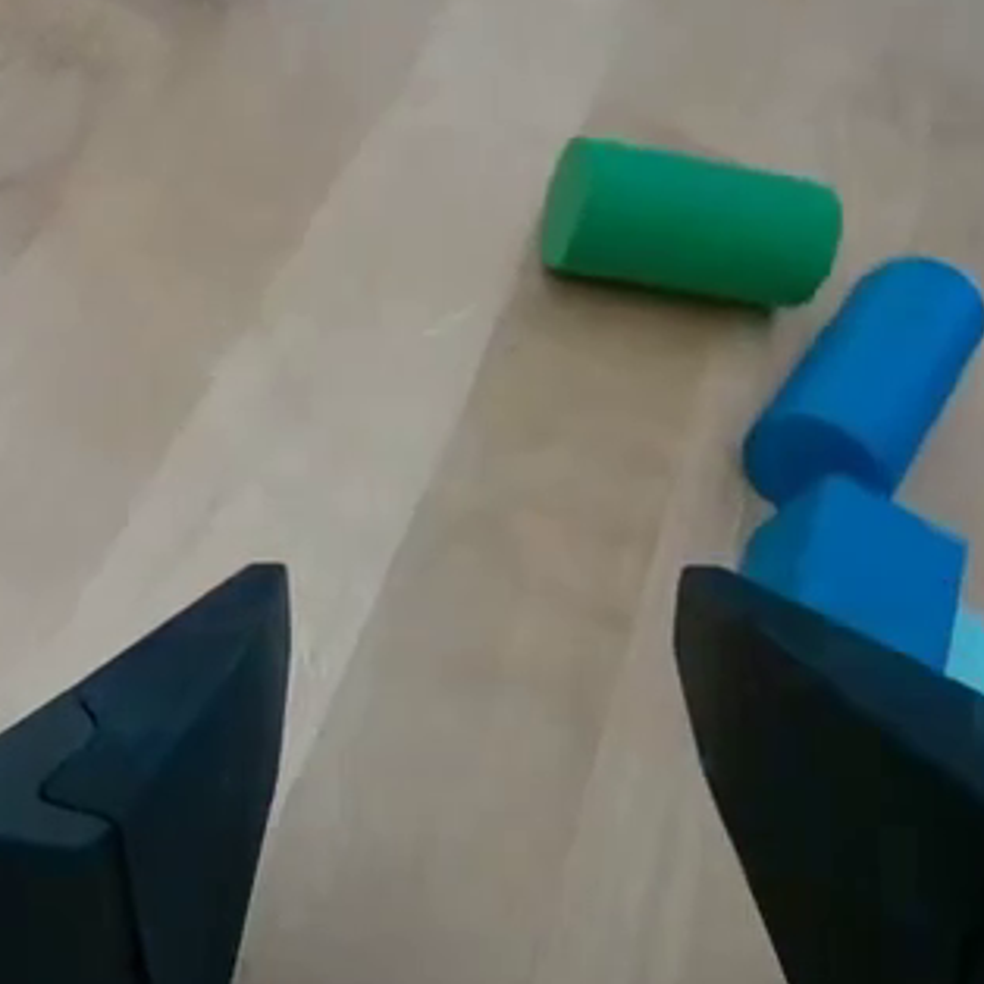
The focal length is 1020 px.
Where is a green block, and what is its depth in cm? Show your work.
Location: (669, 220)
Edges: (680, 294), (704, 158)
Size in pixels = √((704 - 680)² + (294 - 158)²) = 138 px
True size ≈ 3.0 cm
Distance = focal length · true size / size in pixels = 1020 · 3.0 / 138 = 22.2 cm
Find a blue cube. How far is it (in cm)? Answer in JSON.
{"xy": [841, 553], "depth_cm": 17.8}
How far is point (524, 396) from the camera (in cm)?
21.6
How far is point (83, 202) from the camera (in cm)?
21.5
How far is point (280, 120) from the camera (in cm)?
24.0
